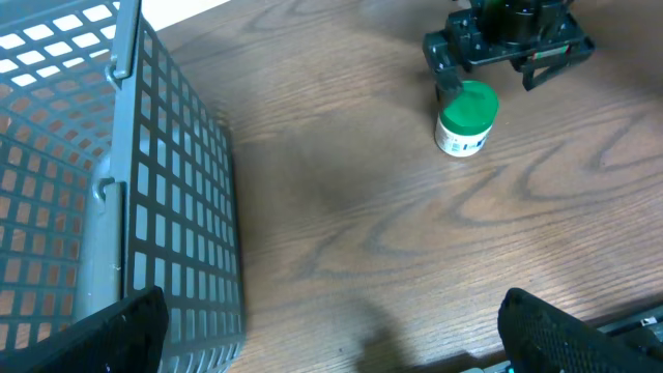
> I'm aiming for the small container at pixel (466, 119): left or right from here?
right
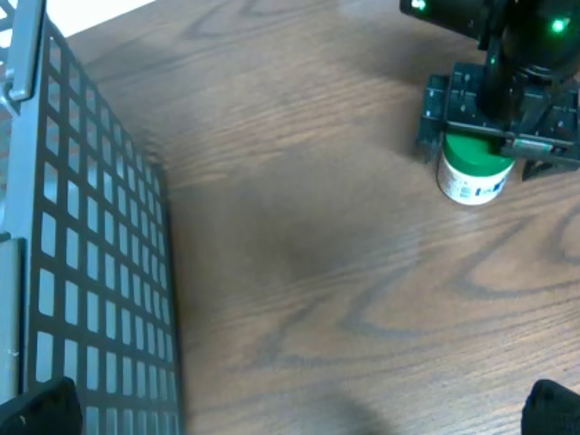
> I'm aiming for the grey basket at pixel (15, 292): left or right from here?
left
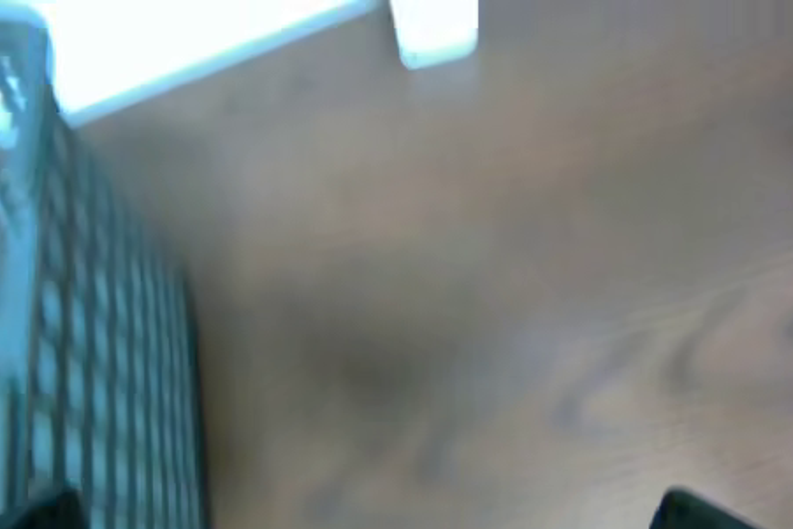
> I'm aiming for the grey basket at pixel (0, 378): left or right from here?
left
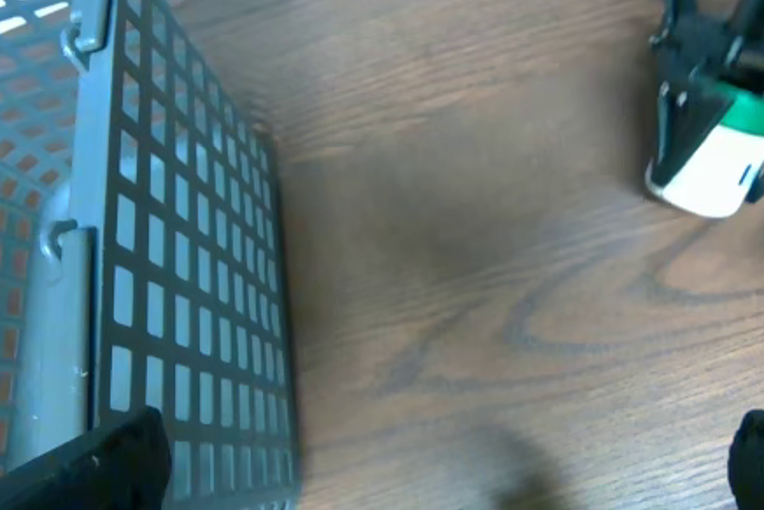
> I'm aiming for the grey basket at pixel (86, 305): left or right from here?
left
